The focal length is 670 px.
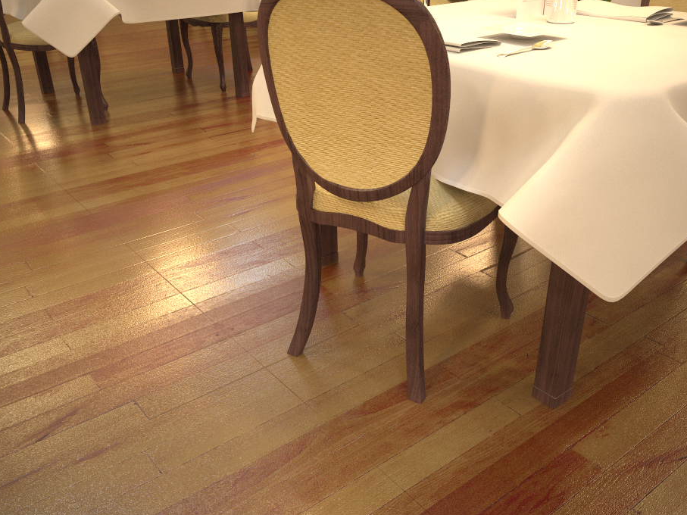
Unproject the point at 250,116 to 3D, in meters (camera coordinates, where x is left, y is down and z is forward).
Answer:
(0.53, -0.80, 3.83)

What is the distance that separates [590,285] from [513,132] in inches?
13.7

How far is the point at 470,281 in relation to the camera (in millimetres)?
2111

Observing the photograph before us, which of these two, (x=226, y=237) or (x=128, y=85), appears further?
(x=128, y=85)

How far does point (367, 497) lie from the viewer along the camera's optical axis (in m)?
1.35

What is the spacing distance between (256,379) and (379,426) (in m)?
0.35

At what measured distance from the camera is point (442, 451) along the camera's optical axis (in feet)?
4.77

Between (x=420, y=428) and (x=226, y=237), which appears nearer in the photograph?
(x=420, y=428)

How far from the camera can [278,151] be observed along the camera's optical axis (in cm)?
327

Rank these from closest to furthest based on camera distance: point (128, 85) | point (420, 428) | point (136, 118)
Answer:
point (420, 428) → point (136, 118) → point (128, 85)

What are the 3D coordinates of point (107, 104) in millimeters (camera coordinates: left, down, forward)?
(1385, -897, 3976)

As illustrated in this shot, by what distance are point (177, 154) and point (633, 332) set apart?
224cm

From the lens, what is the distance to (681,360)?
1727 millimetres

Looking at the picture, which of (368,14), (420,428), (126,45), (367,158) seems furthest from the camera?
(126,45)

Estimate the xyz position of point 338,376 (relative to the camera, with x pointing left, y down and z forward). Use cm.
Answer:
(1, 30, 170)

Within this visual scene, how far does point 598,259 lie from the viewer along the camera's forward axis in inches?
47.7

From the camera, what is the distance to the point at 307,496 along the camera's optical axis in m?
1.35

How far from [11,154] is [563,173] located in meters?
2.95

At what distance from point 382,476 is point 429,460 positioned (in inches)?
4.5

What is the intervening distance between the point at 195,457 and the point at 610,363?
1.05m

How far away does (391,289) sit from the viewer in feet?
6.81

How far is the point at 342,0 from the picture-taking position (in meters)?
1.24

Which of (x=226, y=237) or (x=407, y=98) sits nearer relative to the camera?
(x=407, y=98)
